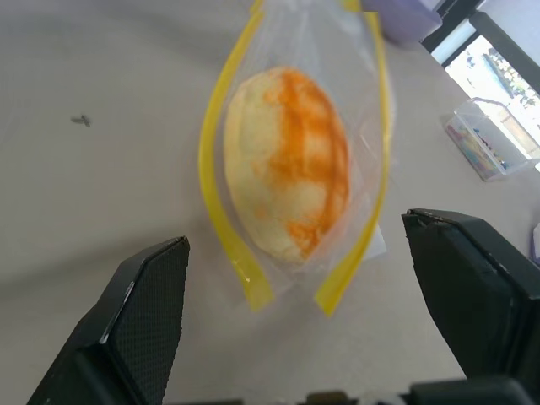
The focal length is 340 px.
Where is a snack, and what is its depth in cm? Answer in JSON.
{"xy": [287, 170], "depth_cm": 14.0}
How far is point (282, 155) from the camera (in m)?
0.140
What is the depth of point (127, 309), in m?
0.065
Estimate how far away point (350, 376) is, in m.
0.156
